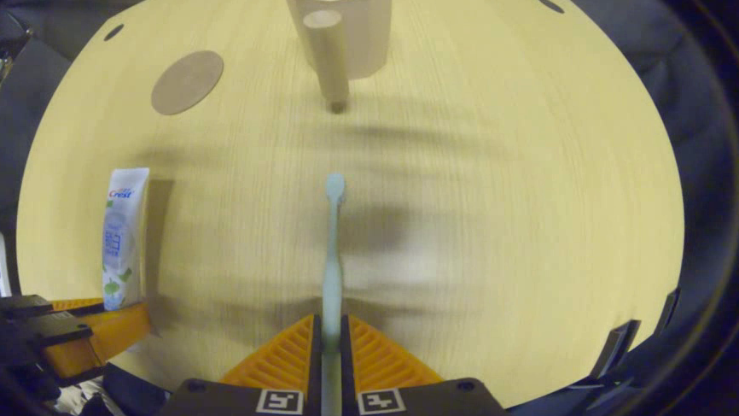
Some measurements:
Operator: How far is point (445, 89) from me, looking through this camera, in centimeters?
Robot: About 22.6 centimeters from the camera.
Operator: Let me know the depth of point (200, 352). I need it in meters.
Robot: Maybe 0.173 meters.
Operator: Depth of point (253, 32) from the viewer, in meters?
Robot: I'd estimate 0.237 meters.
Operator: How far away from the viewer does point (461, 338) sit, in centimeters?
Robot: 18.6 centimeters or so.
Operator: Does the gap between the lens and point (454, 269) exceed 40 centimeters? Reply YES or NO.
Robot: NO.
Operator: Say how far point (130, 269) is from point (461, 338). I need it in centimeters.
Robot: Best guess: 24.6 centimeters.
